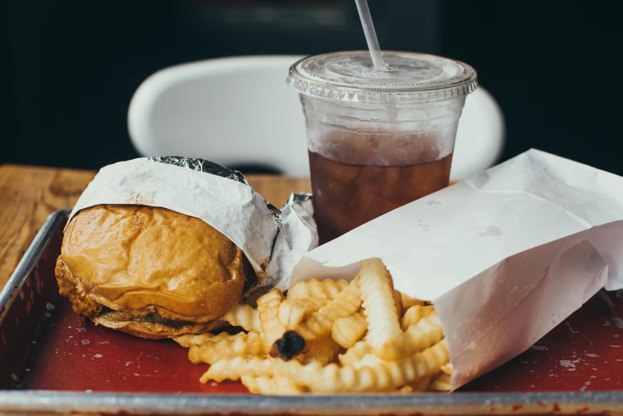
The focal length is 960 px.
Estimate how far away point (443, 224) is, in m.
0.504
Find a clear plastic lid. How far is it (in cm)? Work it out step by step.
Pixel: (381, 84)
Endpoints: (287, 77), (476, 80)
Apparent size = sqrt((476 - 287)**2 + (80 - 77)**2) = 189 px
Actual size ~ 10.4 cm
Distance from the camera = focal length * actual size / apparent size = 960 * 10.4 / 189 = 52.8 cm
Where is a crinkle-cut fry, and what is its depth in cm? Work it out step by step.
Pixel: (364, 374)
Endpoints: (276, 374), (446, 361)
Apparent size = sqrt((446 - 276)**2 + (374 - 361)**2) = 170 px
Actual size ~ 7.5 cm
Distance from the camera = focal length * actual size / apparent size = 960 * 7.5 / 170 = 42.4 cm
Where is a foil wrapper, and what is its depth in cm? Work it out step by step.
Pixel: (214, 207)
Endpoints: (103, 168), (316, 244)
Apparent size = sqrt((316 - 103)**2 + (244 - 168)**2) = 226 px
Actual size ~ 11.8 cm
Distance from the camera = focal length * actual size / apparent size = 960 * 11.8 / 226 = 50.1 cm
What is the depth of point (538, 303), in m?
0.489
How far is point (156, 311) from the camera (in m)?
0.467
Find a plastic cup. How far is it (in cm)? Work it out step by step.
Pixel: (377, 131)
Endpoints: (315, 221), (428, 56)
Apparent size = sqrt((428 - 315)**2 + (221 - 56)**2) = 200 px
Actual size ~ 11.2 cm
Distance from the camera = focal length * actual size / apparent size = 960 * 11.2 / 200 = 53.8 cm
